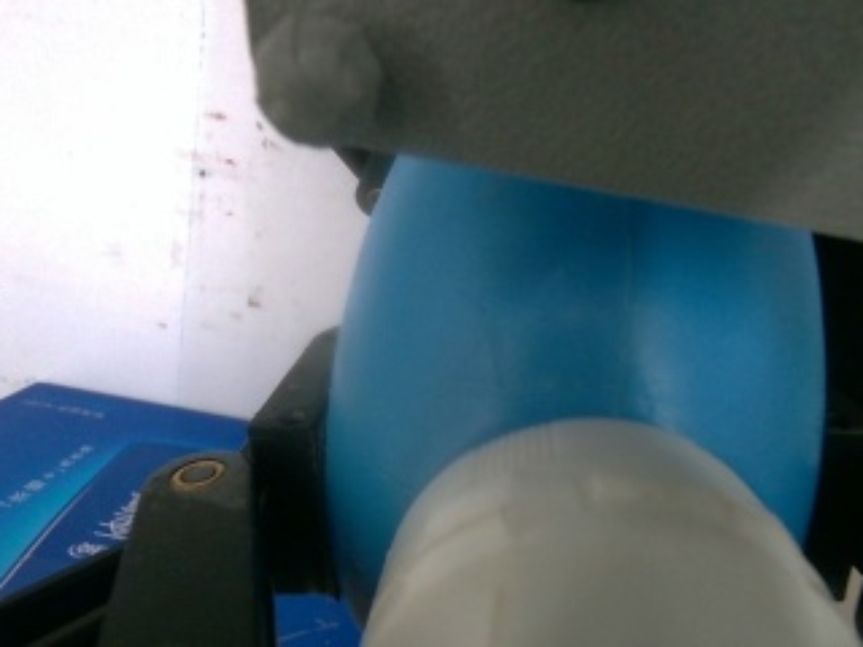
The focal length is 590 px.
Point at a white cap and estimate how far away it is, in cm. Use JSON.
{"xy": [586, 537], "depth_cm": 4.9}
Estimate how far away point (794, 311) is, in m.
0.072
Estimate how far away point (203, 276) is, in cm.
33.7
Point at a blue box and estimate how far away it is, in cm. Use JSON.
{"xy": [22, 478], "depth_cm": 27.1}
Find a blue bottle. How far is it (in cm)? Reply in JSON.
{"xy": [556, 303], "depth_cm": 6.5}
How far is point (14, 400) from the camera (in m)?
0.332
